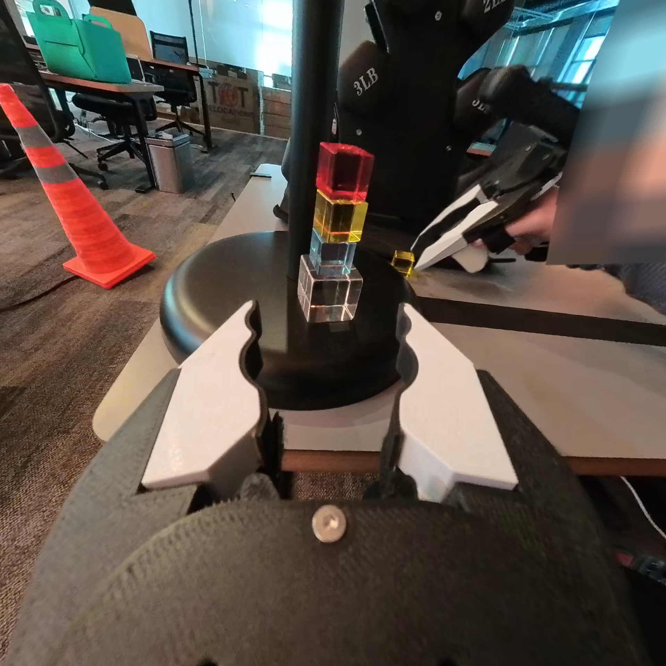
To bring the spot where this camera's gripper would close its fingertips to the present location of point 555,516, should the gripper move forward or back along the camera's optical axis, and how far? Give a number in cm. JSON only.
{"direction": "back", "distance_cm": 9.7}

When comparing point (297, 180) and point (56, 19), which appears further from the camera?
point (56, 19)

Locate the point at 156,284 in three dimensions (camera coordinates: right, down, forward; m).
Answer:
(-0.888, -0.246, 1.409)

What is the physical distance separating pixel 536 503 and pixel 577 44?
801.3 cm

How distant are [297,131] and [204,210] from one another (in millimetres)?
2419

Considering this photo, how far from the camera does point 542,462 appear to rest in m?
0.06

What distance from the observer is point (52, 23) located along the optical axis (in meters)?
1.60

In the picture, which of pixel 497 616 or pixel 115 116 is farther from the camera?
pixel 115 116

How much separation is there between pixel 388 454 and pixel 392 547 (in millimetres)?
130

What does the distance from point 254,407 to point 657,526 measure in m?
1.42

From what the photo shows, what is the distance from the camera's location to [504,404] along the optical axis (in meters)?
0.08

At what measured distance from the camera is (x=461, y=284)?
0.38 m

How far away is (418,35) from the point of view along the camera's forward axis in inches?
12.59

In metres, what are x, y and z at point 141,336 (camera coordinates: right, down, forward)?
(-0.782, 0.013, 1.137)

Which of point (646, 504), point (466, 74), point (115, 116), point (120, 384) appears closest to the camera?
point (120, 384)

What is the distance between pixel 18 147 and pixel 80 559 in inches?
144.31

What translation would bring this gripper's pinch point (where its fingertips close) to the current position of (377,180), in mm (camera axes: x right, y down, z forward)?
(68, -215, 270)

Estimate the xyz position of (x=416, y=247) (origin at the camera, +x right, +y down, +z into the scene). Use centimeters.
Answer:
(10.9, -11.2, 36.4)

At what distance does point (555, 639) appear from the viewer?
0.04 meters

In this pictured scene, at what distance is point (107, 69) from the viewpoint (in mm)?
1826

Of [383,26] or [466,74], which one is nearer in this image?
[383,26]

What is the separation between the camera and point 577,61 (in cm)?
489.3

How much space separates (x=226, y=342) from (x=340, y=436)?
0.12 metres

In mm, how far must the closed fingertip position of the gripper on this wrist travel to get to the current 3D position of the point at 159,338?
159

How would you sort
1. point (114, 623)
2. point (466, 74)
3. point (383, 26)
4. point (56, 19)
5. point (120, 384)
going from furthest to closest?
point (466, 74), point (56, 19), point (383, 26), point (120, 384), point (114, 623)

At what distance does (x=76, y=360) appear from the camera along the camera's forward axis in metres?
1.00

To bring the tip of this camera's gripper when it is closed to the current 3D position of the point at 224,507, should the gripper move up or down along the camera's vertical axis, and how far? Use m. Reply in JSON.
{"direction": "down", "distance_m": 0.048}
